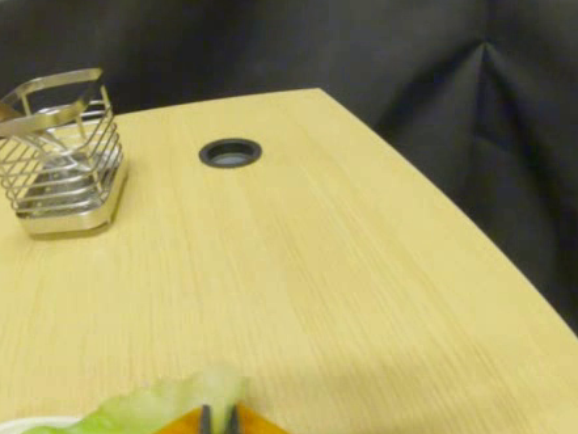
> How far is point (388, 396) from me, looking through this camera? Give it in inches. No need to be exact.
7 inches.
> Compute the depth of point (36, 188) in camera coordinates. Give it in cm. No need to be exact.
29 centimetres.
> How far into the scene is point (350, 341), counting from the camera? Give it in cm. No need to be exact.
22 centimetres.
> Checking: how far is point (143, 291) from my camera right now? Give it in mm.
250 millimetres.
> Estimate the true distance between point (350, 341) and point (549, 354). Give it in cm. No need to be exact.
13 centimetres.
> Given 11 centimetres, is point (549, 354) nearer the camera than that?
Nope.
